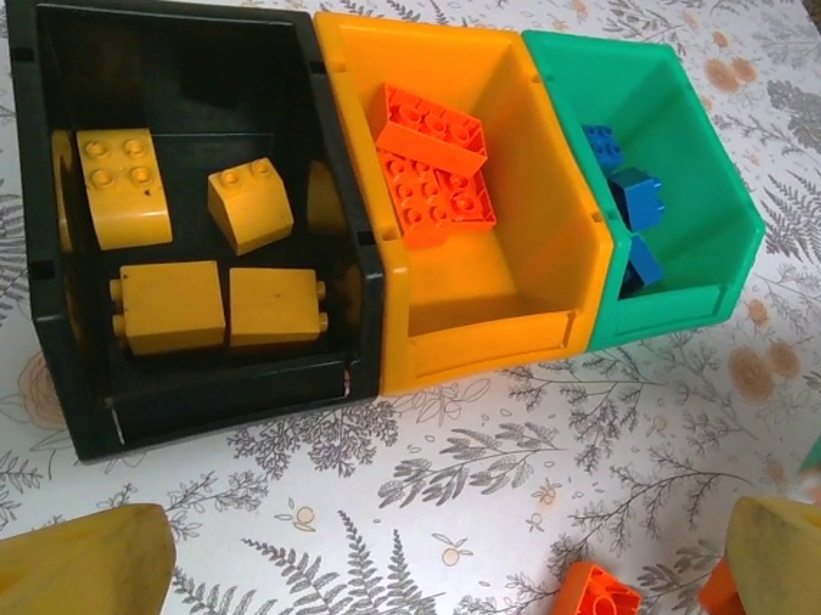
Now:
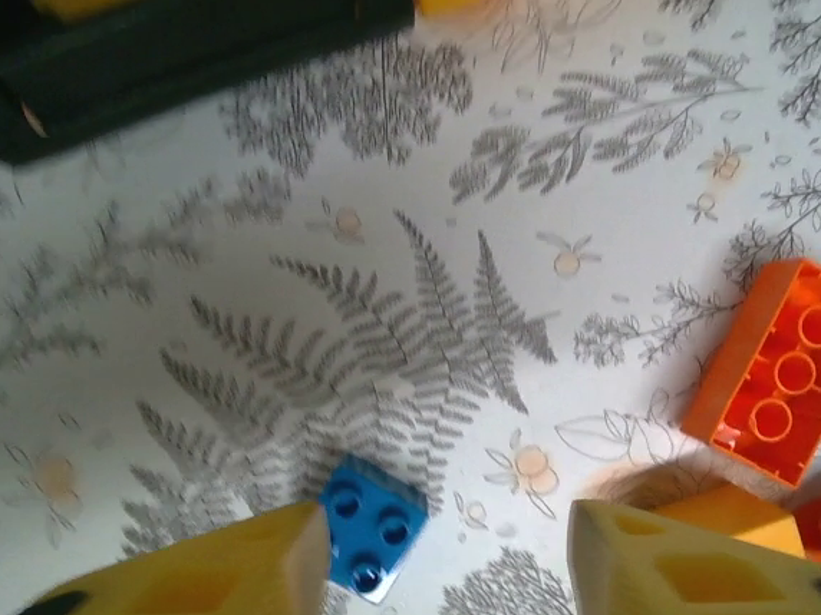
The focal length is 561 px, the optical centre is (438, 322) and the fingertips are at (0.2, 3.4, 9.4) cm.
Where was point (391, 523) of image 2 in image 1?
out of view
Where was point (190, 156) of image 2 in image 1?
[197, 457]
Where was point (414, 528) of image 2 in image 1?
out of view
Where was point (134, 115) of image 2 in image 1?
[186, 437]
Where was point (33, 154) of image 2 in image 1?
[105, 454]
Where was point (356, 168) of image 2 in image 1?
[316, 477]
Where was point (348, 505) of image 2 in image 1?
out of view
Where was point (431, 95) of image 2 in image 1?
[371, 432]
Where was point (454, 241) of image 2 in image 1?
[377, 535]
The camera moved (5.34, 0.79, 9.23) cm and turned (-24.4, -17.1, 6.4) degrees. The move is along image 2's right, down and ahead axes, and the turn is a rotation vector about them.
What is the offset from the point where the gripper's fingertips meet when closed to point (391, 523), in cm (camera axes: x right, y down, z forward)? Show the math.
In image 1: out of view, so can't triangulate
Depth ~ 16.3 cm
Right of the camera = (x - centre x) * depth / focal length = (391 - 438) * 16.3 / 561 = -1.4 cm
Down from the camera = (y - centre y) * depth / focal length = (523 - 322) * 16.3 / 561 = 5.8 cm
Offset = (right, down, depth) - fingertips = (-1.4, 5.8, 16.3) - (0.2, 3.4, 9.4) = (-1.6, 2.4, 6.9) cm
Is that point where the fingertips would close? no
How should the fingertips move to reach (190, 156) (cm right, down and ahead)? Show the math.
In image 1: (197, 457)
Lens distortion: small
Corrected for the turn = (197, 457) rotated by (24.4, 17.1, -6.4) degrees = (383, 227)
Parallax in x = 383 - 190 = 193 px
Pixels from centre = 383 - 438 = -55 px
Depth = (focal length * move right - pixels from centre * move ahead) / parallax = (561 * 5.34 - (-55) * 9.23) / 193 = (2995.74 - (-507.65)) / 193 = 3503.39 / 193 = 18.2 cm
Right of the camera = (x - centre x) * depth / focal length = (190 - 438) * 18.2 / 561 = -8.0 cm
Down from the camera = (y - centre y) * depth / focal length = (156 - 322) * 18.2 / 561 = -5.4 cm
Offset = (right, down, depth) - fingertips = (-8.0, -5.4, 18.2) - (0.2, 3.4, 9.4) = (-8.2, -8.8, 8.8) cm
Is that point where the fingertips would close? no
